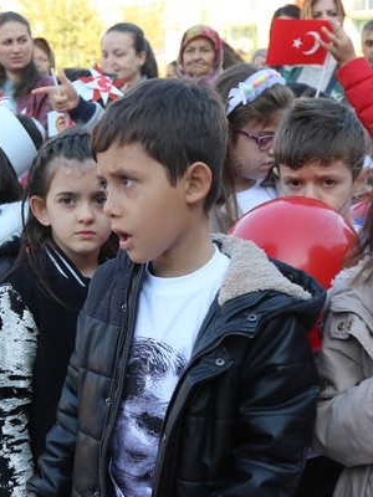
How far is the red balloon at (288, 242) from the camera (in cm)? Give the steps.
Edge pixels: (248, 212), (343, 267)
True size ≈ 31.1 cm
Apparent size = √((343 − 248)² + (267 − 212)²) = 110 px
Focal length ≈ 910 px
Depth = focal length × true size / apparent size = 910 × 31.1 / 110 = 257.3 cm
